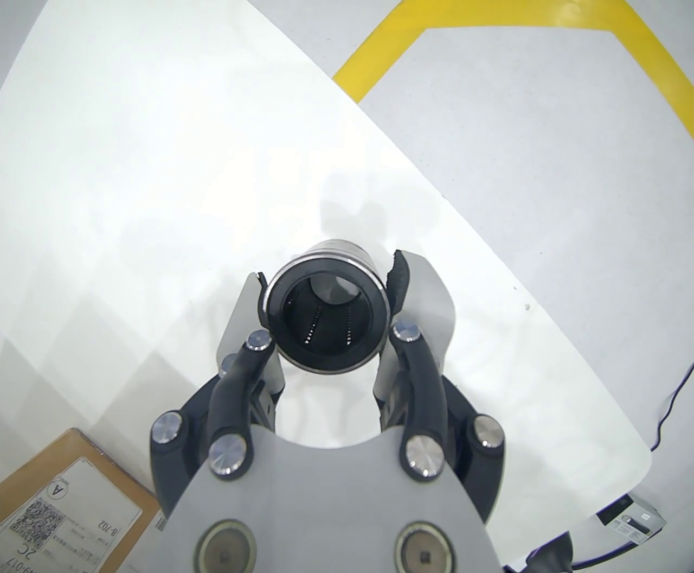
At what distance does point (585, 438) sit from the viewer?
174 millimetres

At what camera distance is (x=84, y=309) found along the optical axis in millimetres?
191

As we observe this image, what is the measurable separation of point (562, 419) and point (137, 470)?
0.364 m

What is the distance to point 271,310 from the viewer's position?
0.099m

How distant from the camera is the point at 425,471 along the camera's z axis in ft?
0.173

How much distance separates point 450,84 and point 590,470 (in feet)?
2.655

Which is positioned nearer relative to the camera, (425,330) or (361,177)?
(425,330)

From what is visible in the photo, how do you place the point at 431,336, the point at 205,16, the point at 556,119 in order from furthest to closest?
1. the point at 556,119
2. the point at 205,16
3. the point at 431,336

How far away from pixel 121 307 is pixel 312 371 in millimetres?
173

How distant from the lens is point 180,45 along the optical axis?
14.0 centimetres

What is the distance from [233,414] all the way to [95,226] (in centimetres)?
19.3

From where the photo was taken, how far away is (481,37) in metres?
0.604

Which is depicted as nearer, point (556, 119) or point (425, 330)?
point (425, 330)

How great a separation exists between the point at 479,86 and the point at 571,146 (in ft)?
0.961

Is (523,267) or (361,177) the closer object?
(361,177)

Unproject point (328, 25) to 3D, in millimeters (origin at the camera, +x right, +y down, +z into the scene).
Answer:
(-22, -680, 654)

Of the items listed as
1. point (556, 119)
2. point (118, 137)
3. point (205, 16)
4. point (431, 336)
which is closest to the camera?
point (431, 336)

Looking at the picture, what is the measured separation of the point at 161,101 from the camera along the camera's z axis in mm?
149

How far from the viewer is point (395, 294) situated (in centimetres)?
10.1

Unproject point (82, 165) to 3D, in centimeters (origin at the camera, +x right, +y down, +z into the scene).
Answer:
(-17.4, -7.6, 16.4)

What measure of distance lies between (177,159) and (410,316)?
0.166m

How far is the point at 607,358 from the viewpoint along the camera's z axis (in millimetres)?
728

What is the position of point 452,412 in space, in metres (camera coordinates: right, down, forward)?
(0.035, 0.041, 0.075)
